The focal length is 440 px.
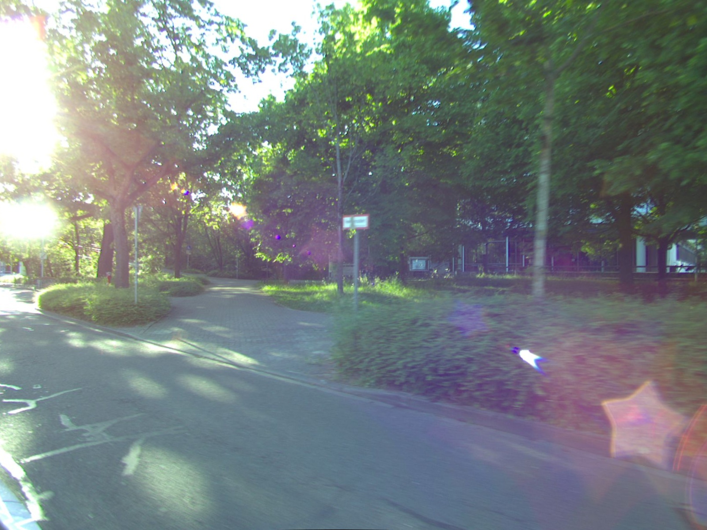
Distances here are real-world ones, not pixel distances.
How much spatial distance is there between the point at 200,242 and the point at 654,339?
170 feet

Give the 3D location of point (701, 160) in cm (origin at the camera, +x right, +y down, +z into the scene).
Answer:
(495, -144, 643)

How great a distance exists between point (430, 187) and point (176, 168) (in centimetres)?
1100

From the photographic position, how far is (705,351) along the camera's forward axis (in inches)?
149

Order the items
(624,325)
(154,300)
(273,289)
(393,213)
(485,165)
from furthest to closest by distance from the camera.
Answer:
(273,289)
(393,213)
(485,165)
(154,300)
(624,325)

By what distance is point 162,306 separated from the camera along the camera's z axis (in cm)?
1330

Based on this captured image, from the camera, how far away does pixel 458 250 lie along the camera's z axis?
20896 mm

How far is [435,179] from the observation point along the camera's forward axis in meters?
19.7

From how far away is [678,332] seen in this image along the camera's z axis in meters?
4.08

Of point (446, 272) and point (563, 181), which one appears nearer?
point (563, 181)

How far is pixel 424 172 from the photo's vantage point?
19.8 meters

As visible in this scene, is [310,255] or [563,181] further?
[310,255]

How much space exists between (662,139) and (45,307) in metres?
19.7

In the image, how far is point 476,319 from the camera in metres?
5.22

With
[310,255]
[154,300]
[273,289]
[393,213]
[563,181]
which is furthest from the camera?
[273,289]

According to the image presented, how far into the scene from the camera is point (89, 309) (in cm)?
1263

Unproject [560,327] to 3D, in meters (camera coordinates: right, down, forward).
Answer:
(2.18, 0.64, 4.73)

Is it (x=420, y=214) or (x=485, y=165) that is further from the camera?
(x=420, y=214)

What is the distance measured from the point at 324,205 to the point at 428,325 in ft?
46.7

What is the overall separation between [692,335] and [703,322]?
0.68 feet

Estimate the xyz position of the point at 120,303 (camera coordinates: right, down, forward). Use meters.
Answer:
(-6.32, 1.02, 11.78)

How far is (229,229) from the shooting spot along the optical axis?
39.1 m

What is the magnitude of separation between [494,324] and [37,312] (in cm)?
1736
